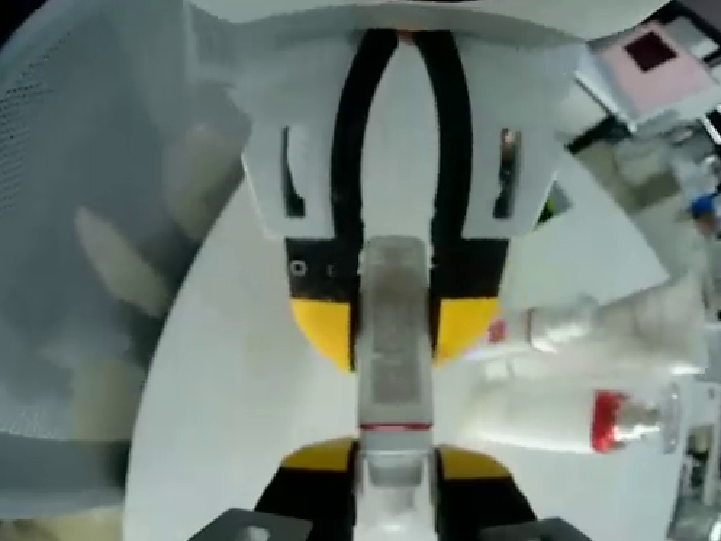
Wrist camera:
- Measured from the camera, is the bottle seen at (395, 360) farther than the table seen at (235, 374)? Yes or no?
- no
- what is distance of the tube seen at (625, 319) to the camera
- That's 130mm.
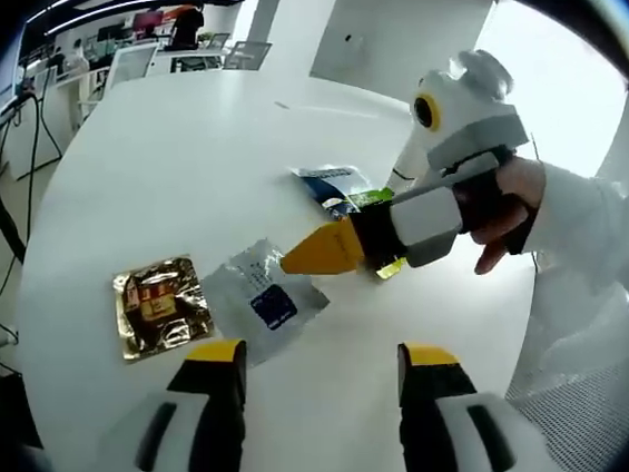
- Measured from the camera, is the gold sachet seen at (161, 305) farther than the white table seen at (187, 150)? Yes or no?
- no
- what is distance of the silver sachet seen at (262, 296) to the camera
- That's 147mm.
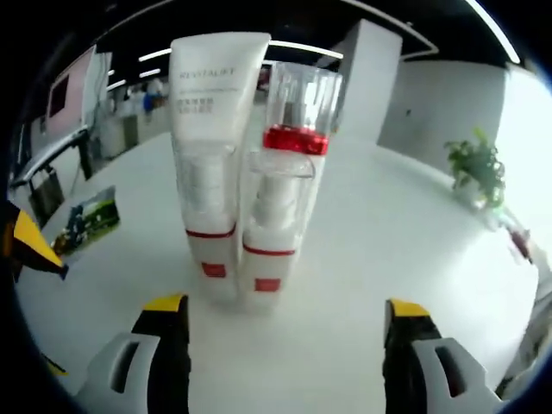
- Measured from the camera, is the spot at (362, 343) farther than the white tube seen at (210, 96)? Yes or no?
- yes
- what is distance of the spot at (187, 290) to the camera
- That's 136mm.
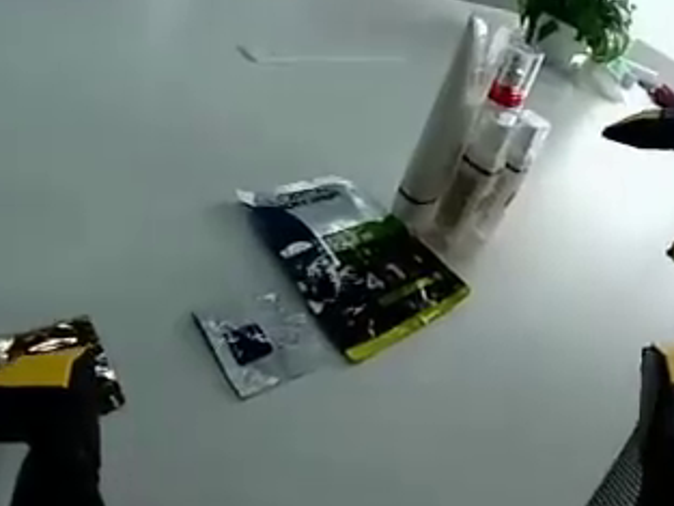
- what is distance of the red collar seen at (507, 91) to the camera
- That's 319mm.
